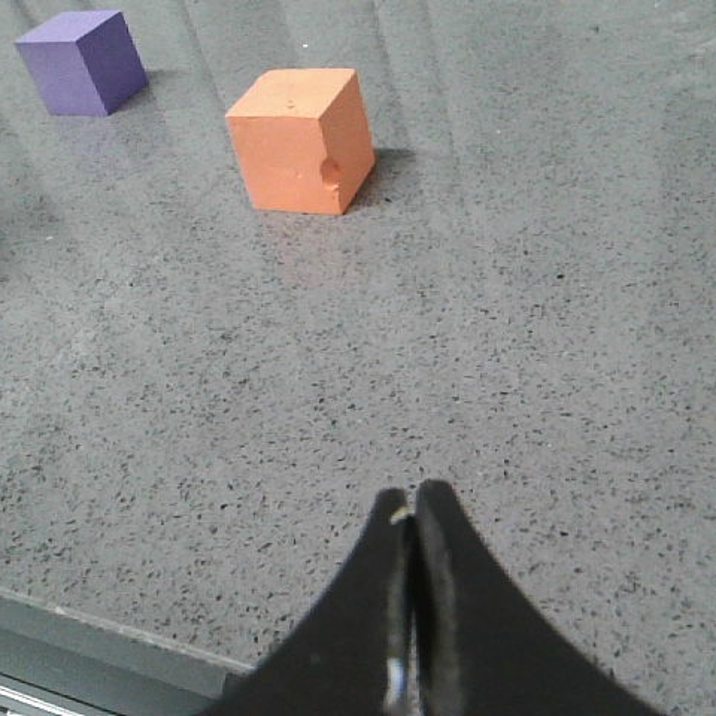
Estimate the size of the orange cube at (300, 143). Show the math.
Physical size ≈ 8.3 cm
Edges: (300, 69), (300, 211)
Apparent size = 211 - 69 = 142 px
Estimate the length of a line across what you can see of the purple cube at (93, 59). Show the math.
Physical size ≈ 8.3 cm
Edges: (38, 87), (131, 40)
Apparent size = √((131 - 38)² + (87 - 40)²) = 104 px
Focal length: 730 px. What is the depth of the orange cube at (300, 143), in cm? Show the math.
Depth = focal length · physical size / apparent size = 730 · 8.3 / 142 = 42.7 cm
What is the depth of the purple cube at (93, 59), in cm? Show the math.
Depth = focal length · physical size / apparent size = 730 · 8.3 / 104 = 58.3 cm
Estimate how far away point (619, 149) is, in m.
0.419
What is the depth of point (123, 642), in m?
0.248
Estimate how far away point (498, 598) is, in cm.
8.1
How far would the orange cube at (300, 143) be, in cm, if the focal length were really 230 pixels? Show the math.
Depth = focal length · physical size / apparent size = 230 · 8.3 / 142 = 13.4 cm
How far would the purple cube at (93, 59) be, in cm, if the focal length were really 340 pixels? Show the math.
Depth = focal length · physical size / apparent size = 340 · 8.3 / 104 = 27.1 cm
